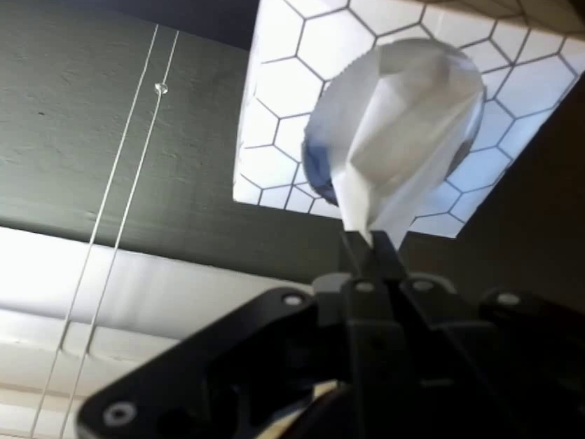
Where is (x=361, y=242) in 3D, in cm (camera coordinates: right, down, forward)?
(2.1, 0.7, 15.9)

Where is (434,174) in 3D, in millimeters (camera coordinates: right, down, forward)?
(51, -17, 190)

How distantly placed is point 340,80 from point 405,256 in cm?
22.4

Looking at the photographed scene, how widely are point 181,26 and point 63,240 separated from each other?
0.495 feet

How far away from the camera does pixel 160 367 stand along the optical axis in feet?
0.315

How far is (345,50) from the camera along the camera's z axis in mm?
179

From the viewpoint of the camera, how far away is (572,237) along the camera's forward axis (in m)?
0.459

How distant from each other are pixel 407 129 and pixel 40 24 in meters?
0.372

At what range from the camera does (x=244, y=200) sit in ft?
0.794

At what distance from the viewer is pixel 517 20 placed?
0.575ft

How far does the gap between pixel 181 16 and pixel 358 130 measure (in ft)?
0.603

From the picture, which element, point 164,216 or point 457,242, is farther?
point 457,242

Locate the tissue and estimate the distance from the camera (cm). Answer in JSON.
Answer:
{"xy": [407, 132], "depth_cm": 18.2}

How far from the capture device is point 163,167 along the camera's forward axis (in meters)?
0.382

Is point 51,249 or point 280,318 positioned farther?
point 51,249

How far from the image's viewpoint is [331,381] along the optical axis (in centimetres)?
12.7

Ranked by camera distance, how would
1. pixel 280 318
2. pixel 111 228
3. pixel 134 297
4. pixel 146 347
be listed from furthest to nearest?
pixel 111 228 → pixel 134 297 → pixel 146 347 → pixel 280 318

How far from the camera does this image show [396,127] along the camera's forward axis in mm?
182
